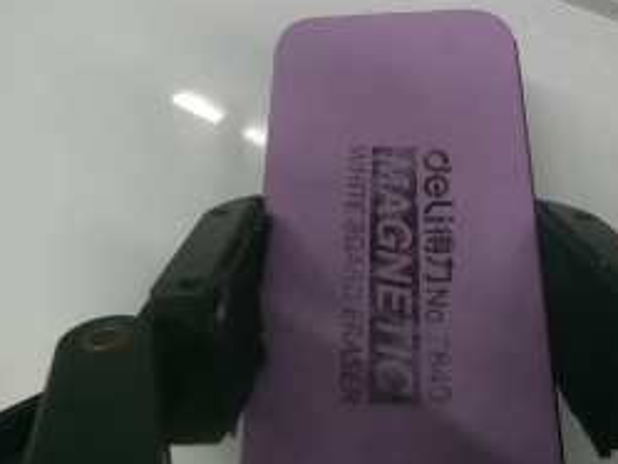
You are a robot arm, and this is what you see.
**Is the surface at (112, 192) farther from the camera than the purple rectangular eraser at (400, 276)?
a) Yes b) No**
a)

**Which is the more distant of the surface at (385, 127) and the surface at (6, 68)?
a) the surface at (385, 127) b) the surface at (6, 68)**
b)

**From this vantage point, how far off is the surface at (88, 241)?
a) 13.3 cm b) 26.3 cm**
a)

